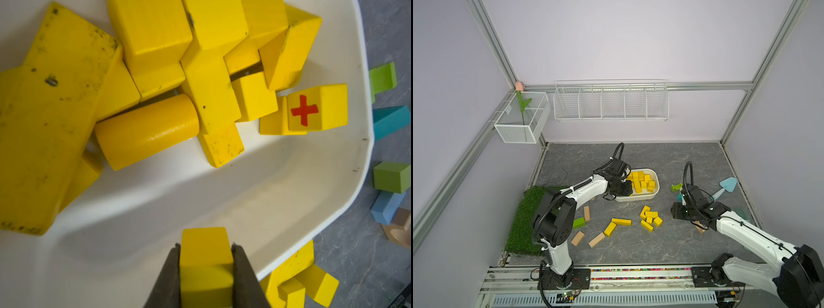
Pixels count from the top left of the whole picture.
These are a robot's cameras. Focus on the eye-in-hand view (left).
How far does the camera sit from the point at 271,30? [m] 0.106
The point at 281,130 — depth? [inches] 6.1
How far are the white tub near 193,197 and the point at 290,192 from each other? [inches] 3.4
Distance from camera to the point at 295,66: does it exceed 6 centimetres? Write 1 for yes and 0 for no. 1
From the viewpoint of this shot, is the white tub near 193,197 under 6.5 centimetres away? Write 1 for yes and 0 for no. 0
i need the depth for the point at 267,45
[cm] 12.8
